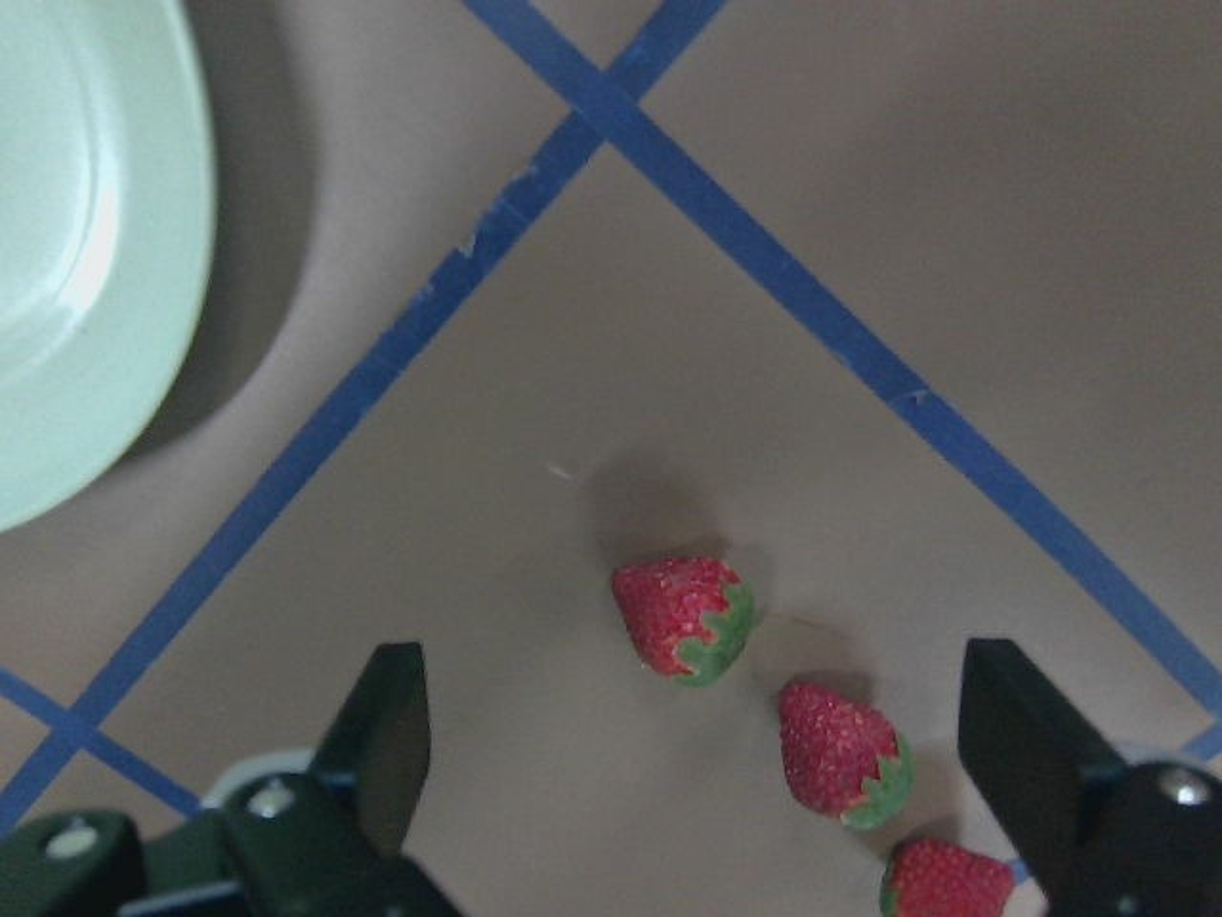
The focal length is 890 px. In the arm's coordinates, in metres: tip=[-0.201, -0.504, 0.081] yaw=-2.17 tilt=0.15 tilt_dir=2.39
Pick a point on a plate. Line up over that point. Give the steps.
Plate: pixel (86, 230)
Going straight down, the gripper lands at: (683, 503)
Offset right in the image ≈ -0.136 m
Offset up in the image ≈ 0.073 m
Image right, in the arm's axes = (cos(yaw), sin(yaw)) = (cos(-2.17), sin(-2.17)) = (-0.564, -0.826)
Image up, in the arm's axes = (-sin(yaw), cos(yaw)) = (0.826, -0.564)
Move = offset right · image right + offset up · image up = -0.136 · (-0.564, -0.826) + 0.073 · (0.826, -0.564) = (0.137, 0.071) m
Goal = tip + move = (-0.201, -0.504) + (0.137, 0.071) = (-0.064, -0.433) m
Length of the move = √(0.137² + 0.071²) = 0.154 m
Lined up to begin with (within 0.02 m)? 0.154 ≥ 0.02, so no
